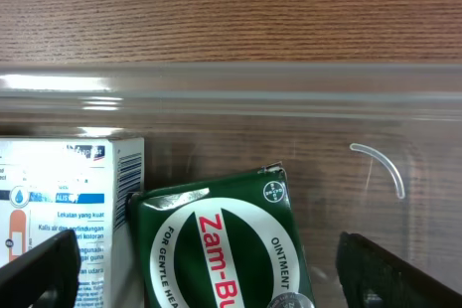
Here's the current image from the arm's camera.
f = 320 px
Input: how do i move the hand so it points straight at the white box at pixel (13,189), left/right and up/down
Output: 7.3 cm to the left, 0.3 cm up
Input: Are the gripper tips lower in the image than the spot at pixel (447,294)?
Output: no
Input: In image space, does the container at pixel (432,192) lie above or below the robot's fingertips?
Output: above
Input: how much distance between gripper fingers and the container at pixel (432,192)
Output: approx. 10.3 cm
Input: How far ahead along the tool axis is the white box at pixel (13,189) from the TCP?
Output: approx. 2.3 cm
